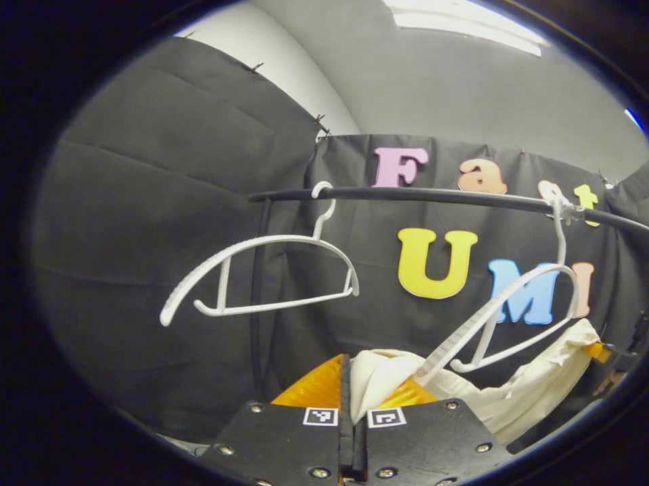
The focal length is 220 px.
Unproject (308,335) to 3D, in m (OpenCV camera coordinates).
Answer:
(-0.080, 0.455, 0.863)

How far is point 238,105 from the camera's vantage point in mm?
764

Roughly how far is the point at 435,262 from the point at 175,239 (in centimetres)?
98.3

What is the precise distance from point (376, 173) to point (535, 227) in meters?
0.886

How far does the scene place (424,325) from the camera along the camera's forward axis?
2.270 ft

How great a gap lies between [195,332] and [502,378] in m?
1.173

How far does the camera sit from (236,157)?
0.808 meters

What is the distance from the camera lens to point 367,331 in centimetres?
76.8

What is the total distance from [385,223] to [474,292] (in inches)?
20.18

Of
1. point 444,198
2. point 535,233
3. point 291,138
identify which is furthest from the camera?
point 291,138

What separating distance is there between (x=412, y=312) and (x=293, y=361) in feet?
1.945

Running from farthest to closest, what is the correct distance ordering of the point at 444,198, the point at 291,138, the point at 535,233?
the point at 291,138 → the point at 535,233 → the point at 444,198

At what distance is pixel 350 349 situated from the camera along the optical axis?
2.520ft

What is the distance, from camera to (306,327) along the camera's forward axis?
0.876 metres

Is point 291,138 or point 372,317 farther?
point 291,138

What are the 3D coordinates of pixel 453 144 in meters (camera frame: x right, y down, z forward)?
(0.682, -0.621, 0.904)

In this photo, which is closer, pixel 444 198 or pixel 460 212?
pixel 444 198

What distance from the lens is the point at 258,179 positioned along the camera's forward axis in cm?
92.1

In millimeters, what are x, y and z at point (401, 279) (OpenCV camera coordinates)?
(296, 161, 789)

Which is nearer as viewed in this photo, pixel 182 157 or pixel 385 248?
pixel 182 157

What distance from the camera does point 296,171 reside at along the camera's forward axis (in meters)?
1.135

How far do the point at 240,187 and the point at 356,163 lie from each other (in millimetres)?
691

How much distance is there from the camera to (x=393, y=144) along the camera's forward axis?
1110 mm
